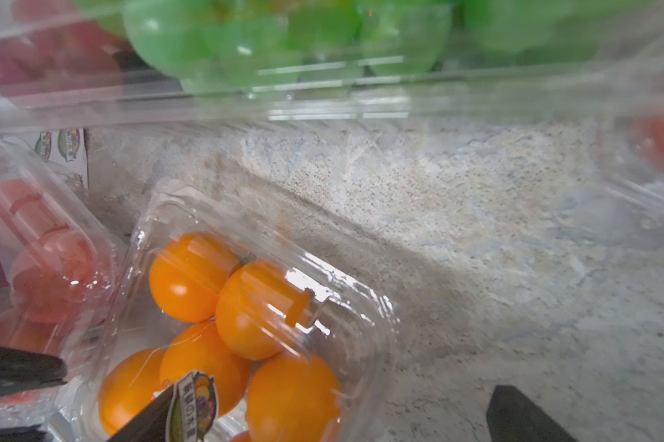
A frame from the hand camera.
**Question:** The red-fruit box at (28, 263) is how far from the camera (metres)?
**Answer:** 0.131 meters.

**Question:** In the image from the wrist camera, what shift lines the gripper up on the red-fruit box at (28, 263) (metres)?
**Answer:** Left 0.132 meters and up 0.015 meters.

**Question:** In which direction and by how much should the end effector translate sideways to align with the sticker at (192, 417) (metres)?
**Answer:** Left 0.042 meters.

